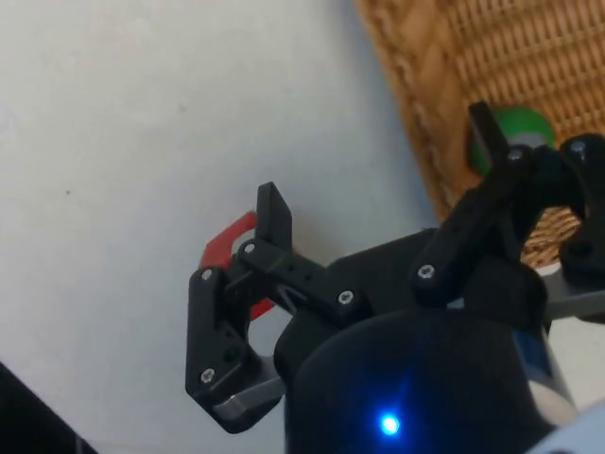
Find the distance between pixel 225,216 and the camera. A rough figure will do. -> ~16 in
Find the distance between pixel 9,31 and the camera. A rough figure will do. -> ~14 in
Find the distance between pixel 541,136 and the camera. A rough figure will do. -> ~12 in
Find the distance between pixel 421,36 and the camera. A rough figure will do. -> ~11 in
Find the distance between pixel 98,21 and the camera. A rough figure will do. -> ~13 in
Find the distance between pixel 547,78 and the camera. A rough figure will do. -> ~13 in
